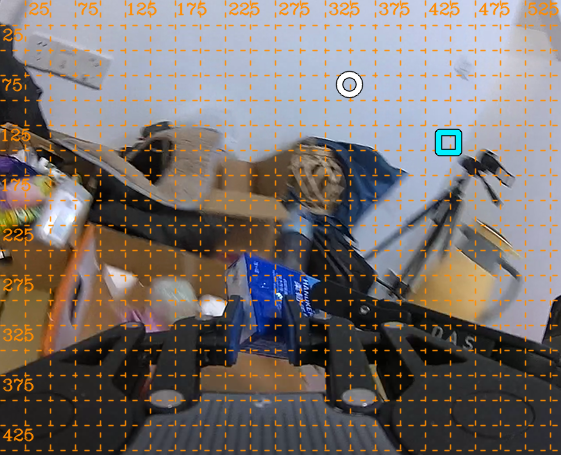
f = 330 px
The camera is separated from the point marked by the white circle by 0.986 m.
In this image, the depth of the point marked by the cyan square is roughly 1.284 m.
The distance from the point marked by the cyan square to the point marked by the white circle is 0.605 m.
